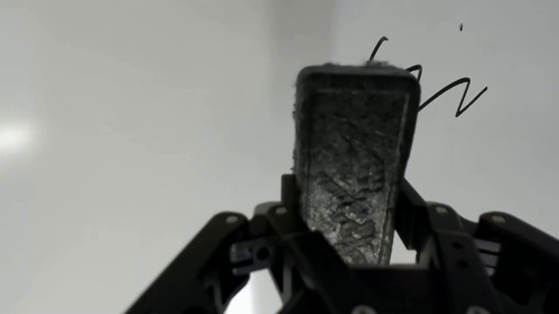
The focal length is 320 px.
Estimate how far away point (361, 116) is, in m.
0.126
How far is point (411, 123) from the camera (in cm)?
12.8
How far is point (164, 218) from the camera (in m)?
0.317
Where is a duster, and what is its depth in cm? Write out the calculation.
Pixel: (354, 144)
Edge pixels: (293, 150), (405, 170)
Span in the image = √((405 − 293)² + (170 − 150)²) = 114 px
Real span ≈ 4.8 cm
Distance = focal length × real span / span in the image = 320 × 4.8 / 114 = 13.5 cm
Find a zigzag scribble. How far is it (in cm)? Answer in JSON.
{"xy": [465, 93], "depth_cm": 31.2}
